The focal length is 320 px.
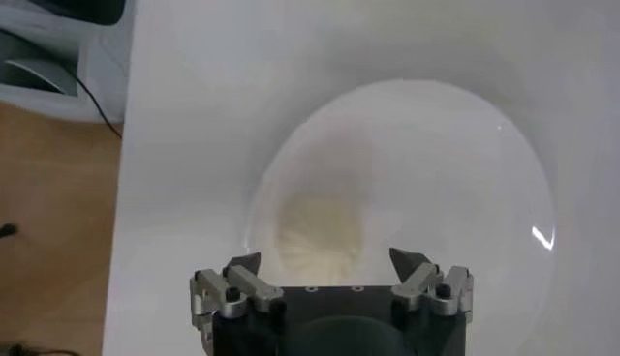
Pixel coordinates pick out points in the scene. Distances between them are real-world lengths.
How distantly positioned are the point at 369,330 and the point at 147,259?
0.231 metres

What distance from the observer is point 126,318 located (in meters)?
0.284

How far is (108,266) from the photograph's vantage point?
36.79 inches

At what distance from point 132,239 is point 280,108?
17.7 cm

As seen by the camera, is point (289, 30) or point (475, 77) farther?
point (475, 77)

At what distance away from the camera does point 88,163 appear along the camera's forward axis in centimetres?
91.1

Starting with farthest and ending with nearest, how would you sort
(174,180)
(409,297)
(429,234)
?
(429,234), (174,180), (409,297)

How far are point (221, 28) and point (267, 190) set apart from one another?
151 mm

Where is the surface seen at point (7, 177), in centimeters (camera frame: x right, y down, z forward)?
(-85.1, -1.7, 88.1)

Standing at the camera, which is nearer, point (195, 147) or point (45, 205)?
point (195, 147)

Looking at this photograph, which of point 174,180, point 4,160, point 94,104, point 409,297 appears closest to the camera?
point 409,297

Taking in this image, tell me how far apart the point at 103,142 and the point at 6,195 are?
0.295 metres

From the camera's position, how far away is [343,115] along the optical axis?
295mm

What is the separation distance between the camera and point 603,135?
351 millimetres

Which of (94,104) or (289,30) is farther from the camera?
(94,104)

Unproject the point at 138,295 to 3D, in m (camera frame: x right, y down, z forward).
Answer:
(-0.157, 0.100, 0.284)

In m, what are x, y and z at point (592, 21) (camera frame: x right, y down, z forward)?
(0.302, -0.175, 0.342)

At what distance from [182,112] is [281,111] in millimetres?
88

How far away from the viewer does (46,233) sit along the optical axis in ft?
2.967

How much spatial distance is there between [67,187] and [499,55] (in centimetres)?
107.7

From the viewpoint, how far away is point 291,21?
11.55 inches

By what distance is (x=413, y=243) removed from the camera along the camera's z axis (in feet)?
1.047

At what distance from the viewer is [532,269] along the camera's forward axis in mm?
340
